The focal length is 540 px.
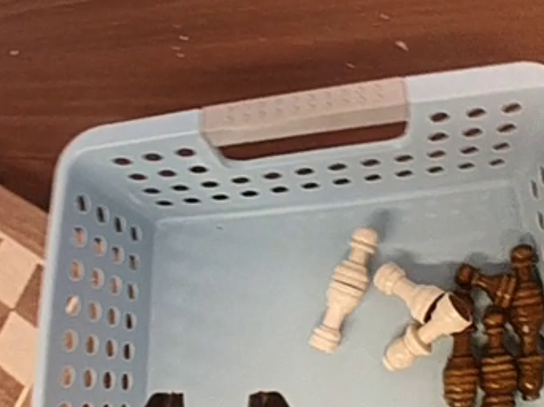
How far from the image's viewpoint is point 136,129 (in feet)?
0.697

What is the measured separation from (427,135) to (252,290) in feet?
0.369

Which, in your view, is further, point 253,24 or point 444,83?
point 253,24

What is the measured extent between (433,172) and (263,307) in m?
0.103

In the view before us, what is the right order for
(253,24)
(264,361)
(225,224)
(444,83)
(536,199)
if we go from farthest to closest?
(253,24)
(225,224)
(264,361)
(536,199)
(444,83)

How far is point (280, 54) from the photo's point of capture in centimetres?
30.9

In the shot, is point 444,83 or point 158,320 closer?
point 444,83

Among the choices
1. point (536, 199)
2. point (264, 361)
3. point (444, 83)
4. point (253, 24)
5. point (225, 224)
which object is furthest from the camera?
point (253, 24)

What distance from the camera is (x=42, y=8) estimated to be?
375 millimetres

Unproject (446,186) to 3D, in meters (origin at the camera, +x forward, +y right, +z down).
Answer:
(0.255, 0.085, -0.007)

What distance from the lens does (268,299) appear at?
26.1 cm

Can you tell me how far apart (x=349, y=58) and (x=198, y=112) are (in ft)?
0.410

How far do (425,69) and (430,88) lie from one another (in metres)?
0.103

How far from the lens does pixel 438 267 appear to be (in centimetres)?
24.7

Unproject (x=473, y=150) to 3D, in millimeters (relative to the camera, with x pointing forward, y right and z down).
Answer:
(225, 88, -21)

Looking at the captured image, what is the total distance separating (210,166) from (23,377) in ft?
0.486

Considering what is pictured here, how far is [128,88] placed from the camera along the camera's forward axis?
12.87 inches

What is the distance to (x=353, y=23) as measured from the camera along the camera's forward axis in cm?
30.6

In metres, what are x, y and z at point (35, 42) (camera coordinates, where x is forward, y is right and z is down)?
(0.363, -0.176, -0.118)

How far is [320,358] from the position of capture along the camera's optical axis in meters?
0.247

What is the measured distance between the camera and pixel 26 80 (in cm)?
35.1

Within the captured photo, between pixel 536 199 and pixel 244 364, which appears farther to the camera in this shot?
pixel 244 364

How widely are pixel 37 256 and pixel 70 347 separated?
3.38 inches
